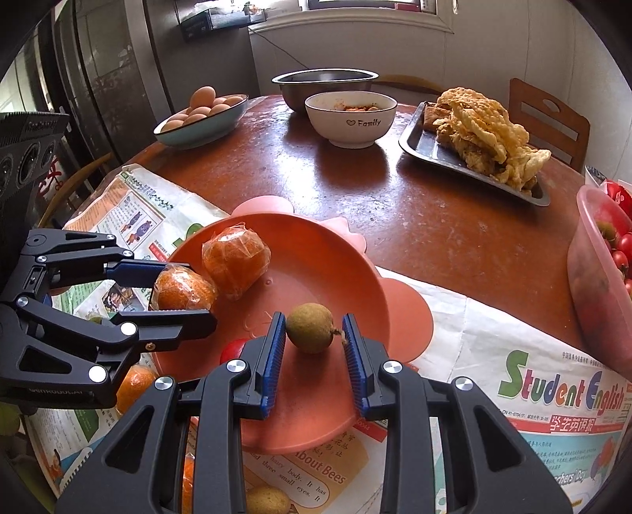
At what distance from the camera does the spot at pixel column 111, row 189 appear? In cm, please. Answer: approximately 30.2 cm
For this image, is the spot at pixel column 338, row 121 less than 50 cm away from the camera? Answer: yes
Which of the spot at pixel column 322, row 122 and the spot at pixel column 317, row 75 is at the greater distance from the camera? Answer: the spot at pixel column 317, row 75
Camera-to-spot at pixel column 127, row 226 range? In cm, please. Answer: approximately 22.6 cm
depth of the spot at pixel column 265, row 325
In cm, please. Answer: approximately 14.2 cm
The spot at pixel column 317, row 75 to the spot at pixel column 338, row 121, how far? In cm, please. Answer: approximately 28.5 cm
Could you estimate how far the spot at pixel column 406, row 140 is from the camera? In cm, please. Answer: approximately 25.0 cm
